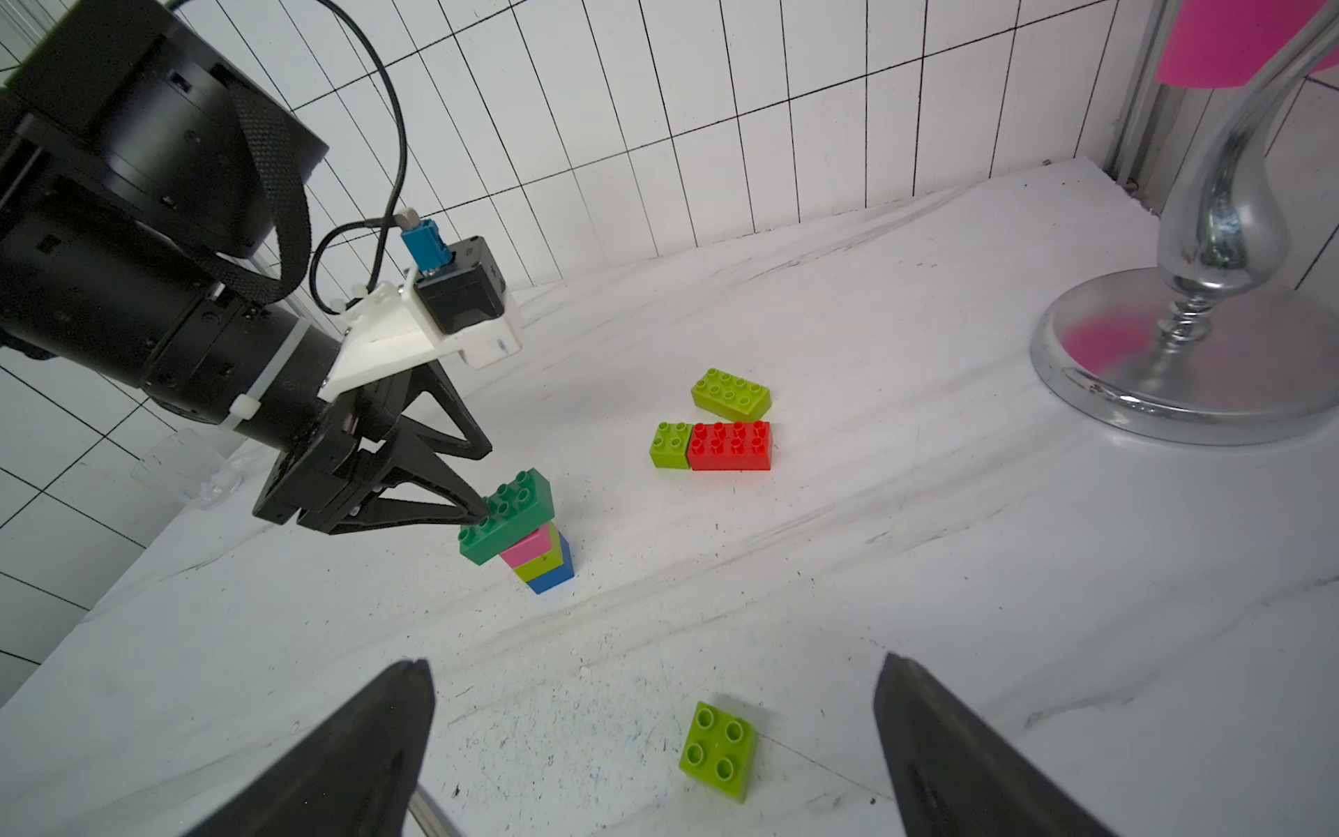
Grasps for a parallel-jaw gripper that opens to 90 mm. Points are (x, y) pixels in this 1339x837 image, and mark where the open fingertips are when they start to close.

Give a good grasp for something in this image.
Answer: [[693, 421], [706, 486]]

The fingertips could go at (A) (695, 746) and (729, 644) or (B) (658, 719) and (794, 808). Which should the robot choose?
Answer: B

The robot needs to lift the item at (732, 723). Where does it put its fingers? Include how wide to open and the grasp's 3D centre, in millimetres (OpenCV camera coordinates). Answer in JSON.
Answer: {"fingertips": [[676, 733], [773, 778]], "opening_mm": 55, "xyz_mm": [38, 168, 251]}

